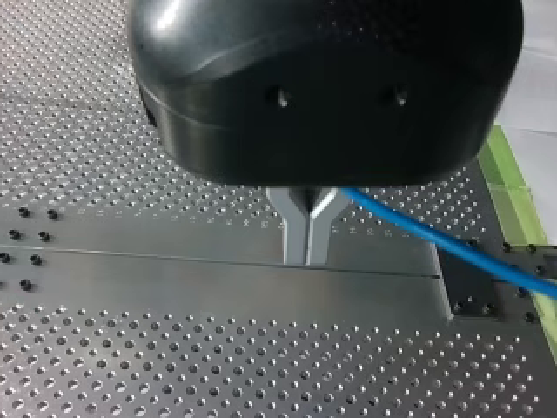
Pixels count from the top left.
Q: Which sits further from the lens, the spot at pixel (542, 128) or the spot at pixel (397, 319)?
A: spot at pixel (542, 128)
Q: What's the z-distance of the spot at pixel (274, 371) from the camera? In centimeters, please. Digits only.
A: 47.1
Q: Find the depth of the spot at pixel (227, 331). In centimeters, please. Digits only.
A: 49.3
